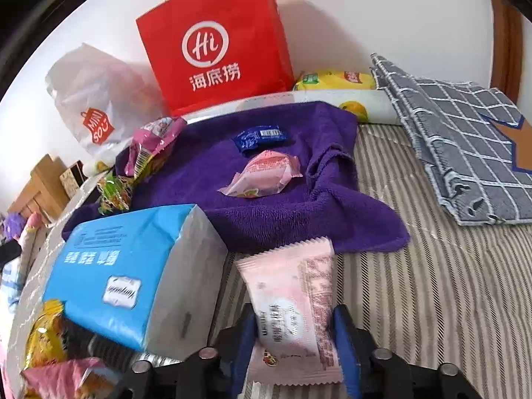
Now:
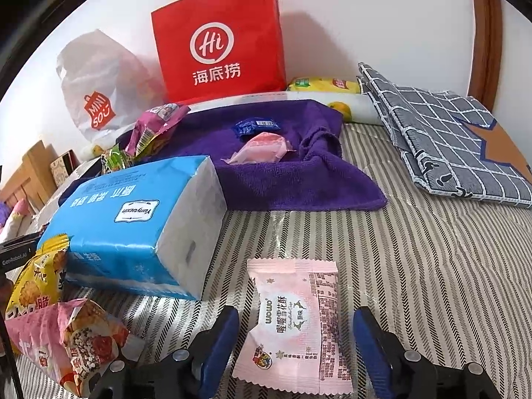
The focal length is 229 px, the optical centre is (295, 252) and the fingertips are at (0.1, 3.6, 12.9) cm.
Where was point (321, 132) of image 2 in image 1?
[331, 153]
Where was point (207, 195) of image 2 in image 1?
[199, 254]
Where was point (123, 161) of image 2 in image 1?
[119, 190]
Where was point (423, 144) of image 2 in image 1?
[452, 158]
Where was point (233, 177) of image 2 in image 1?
[228, 224]
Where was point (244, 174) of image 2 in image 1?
[239, 220]
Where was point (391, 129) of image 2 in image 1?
[414, 135]
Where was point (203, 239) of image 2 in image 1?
[200, 305]
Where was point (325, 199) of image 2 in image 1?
[338, 240]
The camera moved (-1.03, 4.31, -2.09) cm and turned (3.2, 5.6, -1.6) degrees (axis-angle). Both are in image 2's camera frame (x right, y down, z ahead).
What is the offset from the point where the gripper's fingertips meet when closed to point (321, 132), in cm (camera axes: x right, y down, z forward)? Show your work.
Same point in image 1: (331, 153)
Lens distortion: too large to triangulate
Estimated depth ≈ 18.1 cm
Right of the camera ≈ 2.3 cm
Down from the camera ≈ -10.5 cm
From the fingertips = (right, down, depth) − fingertips = (2.3, -10.5, 18.1) − (0.1, 3.6, 12.9) = (2.2, -14.1, 5.2) cm
Is that point where the fingertips would close? no
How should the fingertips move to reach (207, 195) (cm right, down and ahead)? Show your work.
Same point in image 1: (199, 254)
Lens distortion: small
With the camera's turn undone = (199, 254) rotated by (-3.2, -5.6, 1.6) degrees = (171, 264)
Parallax in y = 264 − 195 = 69 px
Pixels from centre = 264 − 252 = 12 px
Depth = (focal length × move down − pixels from centre × move ahead) / parallax = (229 × 4.31 − 12 × (-2.09)) / 69 = (986.99 − (-25.08)) / 69 = 1012.07 / 69 = 14.7 cm
Right of the camera ≈ -6.0 cm
Down from the camera ≈ -3.9 cm
From the fingertips = (right, down, depth) − fingertips = (-6.0, -3.9, 14.7) − (0.1, 3.6, 12.9) = (-6.1, -7.5, 1.8) cm
Is that point where the fingertips would close? no
